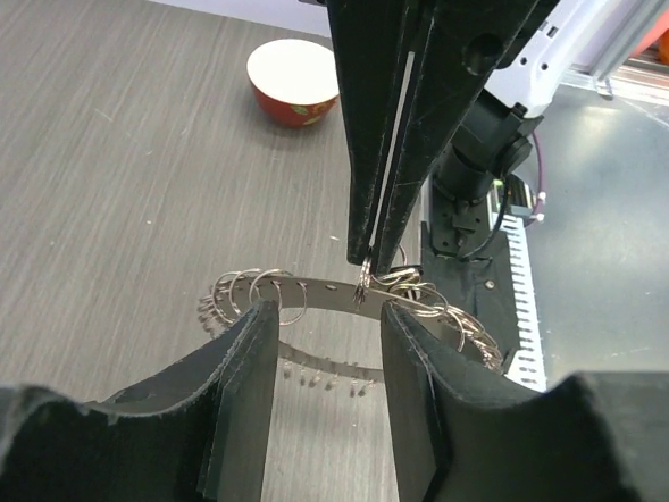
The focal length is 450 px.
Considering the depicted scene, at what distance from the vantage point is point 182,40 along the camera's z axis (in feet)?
2.005

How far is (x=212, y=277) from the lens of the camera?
0.438 meters

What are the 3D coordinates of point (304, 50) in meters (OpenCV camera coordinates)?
(-0.037, -0.249, 0.554)

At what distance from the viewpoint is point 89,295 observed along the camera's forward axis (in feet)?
1.347

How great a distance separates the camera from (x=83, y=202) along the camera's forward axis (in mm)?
459

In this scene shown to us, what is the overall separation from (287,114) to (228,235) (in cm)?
15.9

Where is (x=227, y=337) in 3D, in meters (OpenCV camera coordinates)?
(-0.025, 0.021, 0.105)

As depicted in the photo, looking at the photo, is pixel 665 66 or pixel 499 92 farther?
pixel 665 66

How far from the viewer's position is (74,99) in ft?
1.734

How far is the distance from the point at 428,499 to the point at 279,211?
42.9 centimetres

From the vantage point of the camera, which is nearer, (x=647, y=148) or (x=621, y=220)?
(x=621, y=220)

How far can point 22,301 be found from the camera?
1.307ft

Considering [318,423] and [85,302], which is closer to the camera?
[318,423]

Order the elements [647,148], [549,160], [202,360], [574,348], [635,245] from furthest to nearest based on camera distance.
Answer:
[647,148] → [549,160] → [635,245] → [574,348] → [202,360]

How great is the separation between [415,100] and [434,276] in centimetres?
38.2

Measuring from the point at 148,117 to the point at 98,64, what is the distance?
0.115 meters

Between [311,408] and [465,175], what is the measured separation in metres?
0.289

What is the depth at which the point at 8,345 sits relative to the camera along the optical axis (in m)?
0.378

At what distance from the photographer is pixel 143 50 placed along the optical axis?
1.932ft

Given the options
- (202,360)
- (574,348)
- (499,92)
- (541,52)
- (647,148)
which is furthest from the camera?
(647,148)

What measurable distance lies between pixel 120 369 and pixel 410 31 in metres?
0.378

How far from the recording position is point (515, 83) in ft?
1.289

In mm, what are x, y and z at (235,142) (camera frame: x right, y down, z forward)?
(-117, -129, 531)
